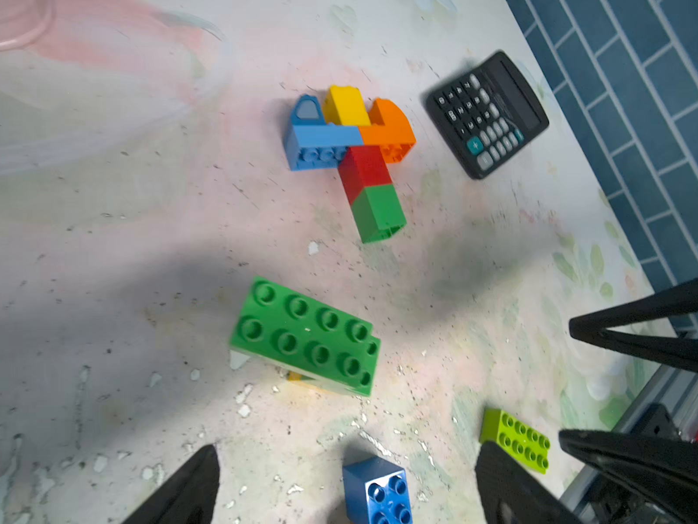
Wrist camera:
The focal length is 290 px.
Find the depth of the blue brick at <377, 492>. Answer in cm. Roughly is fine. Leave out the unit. 18
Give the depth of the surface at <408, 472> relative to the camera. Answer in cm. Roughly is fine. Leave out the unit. 23
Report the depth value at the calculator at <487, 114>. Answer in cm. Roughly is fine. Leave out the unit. 39
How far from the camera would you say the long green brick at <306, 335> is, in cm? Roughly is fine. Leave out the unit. 13
